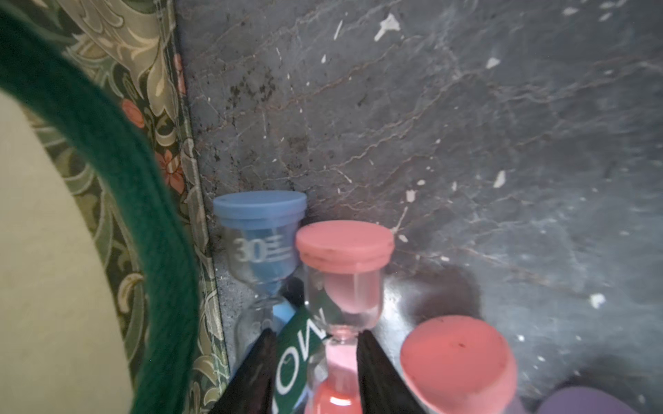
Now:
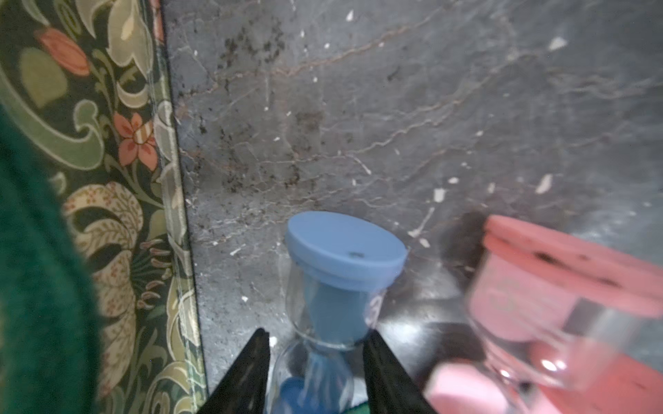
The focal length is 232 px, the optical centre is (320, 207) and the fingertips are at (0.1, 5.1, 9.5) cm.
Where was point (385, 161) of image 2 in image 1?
[363, 171]
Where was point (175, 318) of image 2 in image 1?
[202, 316]
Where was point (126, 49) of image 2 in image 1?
[160, 102]
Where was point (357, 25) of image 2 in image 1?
[330, 65]
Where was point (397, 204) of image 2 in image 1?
[377, 206]
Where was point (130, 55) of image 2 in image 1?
[162, 107]
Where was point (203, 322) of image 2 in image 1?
[225, 320]
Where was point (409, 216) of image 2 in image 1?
[388, 216]
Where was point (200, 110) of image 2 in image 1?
[214, 142]
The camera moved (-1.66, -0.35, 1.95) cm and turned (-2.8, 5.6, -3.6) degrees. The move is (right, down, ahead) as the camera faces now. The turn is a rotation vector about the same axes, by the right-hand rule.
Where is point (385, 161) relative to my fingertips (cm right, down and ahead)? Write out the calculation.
Match in image 1: (363, 171)
Lens distortion: small
With the camera's turn undone = (363, 171) rotated by (2.8, -5.6, 3.6) degrees = (343, 162)
Shift in x = 343 − 385 = -42 px
Pixels from centre = 343 − 320 = 23 px
Depth = (focal length × move right − pixels from centre × move ahead) ÷ shift = (232 × (-1.66) − 23 × 1.95) ÷ (-42) = (-385.12 − 44.85) ÷ (-42) = -429.97 ÷ (-42) = 10.2 cm
Right of the camera = (x − centre x) × depth ÷ focal length = (385 − 320) × 10.2 ÷ 232 = 2.9 cm
Down from the camera = (y − centre y) × depth ÷ focal length = (161 − 207) × 10.2 ÷ 232 = -2.0 cm
From the fingertips = (right, down, depth) − fingertips = (2.9, -2.0, 10.2) − (0.1, 5.1, 9.5) = (2.8, -7.1, 0.7) cm
Between the fingers? no
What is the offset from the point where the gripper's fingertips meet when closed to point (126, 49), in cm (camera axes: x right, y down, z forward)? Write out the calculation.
Match in image 1: (160, 102)
Lens distortion: small
With the camera's turn undone = (160, 102) rotated by (2.8, -5.6, 3.6) degrees = (127, 67)
Shift in y = 67 − 49 = 18 px
Pixels from centre = 67 − 207 = -140 px
Depth = (focal length × move down − pixels from centre × move ahead) ÷ shift = (232 × (-0.35) − (-140) × 1.95) ÷ 18 = (-81.2 − (-273)) ÷ 18 = 191.8 ÷ 18 = 10.7 cm
Right of the camera ≈ -8.9 cm
Down from the camera ≈ -6.8 cm
From the fingertips = (right, down, depth) − fingertips = (-8.9, -6.8, 10.7) − (0.1, 5.1, 9.5) = (-9.0, -11.9, 1.2) cm
Between the fingers? no
